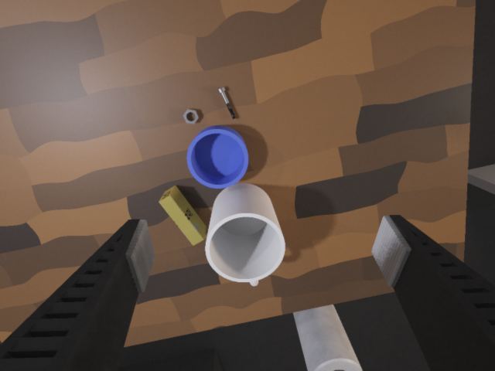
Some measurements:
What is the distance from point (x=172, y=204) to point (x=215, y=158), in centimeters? Around 7.9 cm.
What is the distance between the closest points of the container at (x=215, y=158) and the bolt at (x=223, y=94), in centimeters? Around 1.1 cm.
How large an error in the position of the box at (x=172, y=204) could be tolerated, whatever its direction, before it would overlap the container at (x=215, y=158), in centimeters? Around 3.7 cm.
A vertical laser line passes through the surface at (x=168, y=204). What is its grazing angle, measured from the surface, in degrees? Around 90 deg.
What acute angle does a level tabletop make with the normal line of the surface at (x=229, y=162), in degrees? Around 90 deg.
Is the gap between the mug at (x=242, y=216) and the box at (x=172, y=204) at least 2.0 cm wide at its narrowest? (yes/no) No.
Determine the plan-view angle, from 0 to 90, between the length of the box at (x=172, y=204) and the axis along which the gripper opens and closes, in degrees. Around 59 deg.
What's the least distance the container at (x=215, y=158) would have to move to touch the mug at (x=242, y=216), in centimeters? Around 1.0 cm.
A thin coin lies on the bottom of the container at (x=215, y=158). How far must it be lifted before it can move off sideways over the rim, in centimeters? Around 3.1 cm.
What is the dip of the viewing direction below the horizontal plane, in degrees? Around 70 deg.
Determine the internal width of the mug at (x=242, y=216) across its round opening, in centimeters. Around 7.7 cm.
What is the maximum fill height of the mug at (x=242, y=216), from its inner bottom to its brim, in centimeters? Around 9.4 cm.
